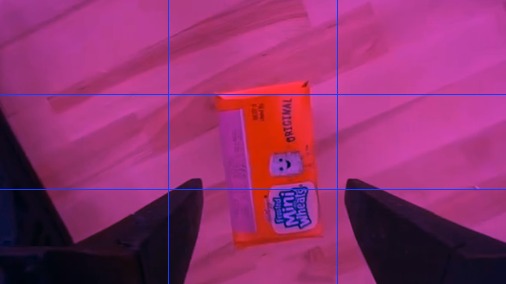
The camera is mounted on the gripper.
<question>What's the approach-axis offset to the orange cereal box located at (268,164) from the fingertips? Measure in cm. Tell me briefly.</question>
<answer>I'd say 1.3 cm.</answer>
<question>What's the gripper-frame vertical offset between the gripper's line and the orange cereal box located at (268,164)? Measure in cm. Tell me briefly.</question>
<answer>That's 0.5 cm up, gripper frame.</answer>
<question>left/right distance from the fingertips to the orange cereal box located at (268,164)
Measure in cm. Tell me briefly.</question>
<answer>0.2 cm to the left, roughly.</answer>
